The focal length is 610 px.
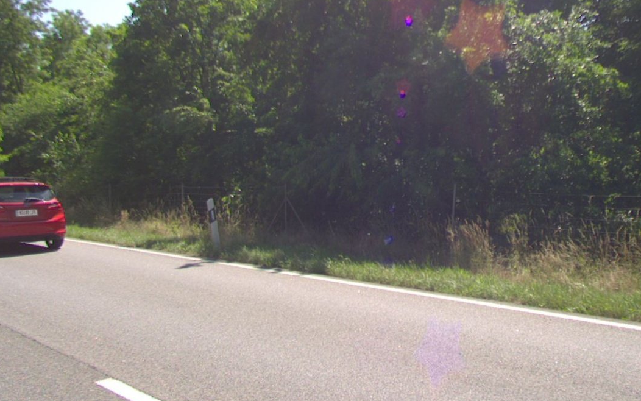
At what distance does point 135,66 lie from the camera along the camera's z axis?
25.5 meters

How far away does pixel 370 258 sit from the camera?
1122cm

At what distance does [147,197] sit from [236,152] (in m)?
4.85

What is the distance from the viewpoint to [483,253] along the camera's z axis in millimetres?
9925

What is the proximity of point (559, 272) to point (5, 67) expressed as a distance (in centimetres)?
6089

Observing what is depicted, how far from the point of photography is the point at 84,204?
1141 cm

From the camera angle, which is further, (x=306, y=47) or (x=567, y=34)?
(x=306, y=47)

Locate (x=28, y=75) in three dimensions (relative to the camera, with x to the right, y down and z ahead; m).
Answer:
(-24.40, -10.34, 53.91)

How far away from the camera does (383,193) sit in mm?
13200

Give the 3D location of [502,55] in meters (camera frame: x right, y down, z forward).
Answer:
(4.13, -3.19, 13.21)

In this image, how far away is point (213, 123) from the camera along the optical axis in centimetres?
2242

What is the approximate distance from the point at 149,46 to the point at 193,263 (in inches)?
744

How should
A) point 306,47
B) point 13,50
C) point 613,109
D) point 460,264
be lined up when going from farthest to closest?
point 13,50, point 306,47, point 613,109, point 460,264

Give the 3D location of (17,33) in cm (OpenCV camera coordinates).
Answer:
(-2356, -1286, 5020)

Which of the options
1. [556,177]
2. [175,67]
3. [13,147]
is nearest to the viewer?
[556,177]

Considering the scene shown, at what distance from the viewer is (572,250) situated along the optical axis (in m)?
10.1

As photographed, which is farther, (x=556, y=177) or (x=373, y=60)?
(x=373, y=60)

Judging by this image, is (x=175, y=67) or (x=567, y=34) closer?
(x=567, y=34)

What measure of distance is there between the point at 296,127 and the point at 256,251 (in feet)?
23.6

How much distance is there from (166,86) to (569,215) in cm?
1741

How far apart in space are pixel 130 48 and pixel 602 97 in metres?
18.2

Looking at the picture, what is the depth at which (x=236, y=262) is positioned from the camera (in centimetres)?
1090

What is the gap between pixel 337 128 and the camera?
54.0ft
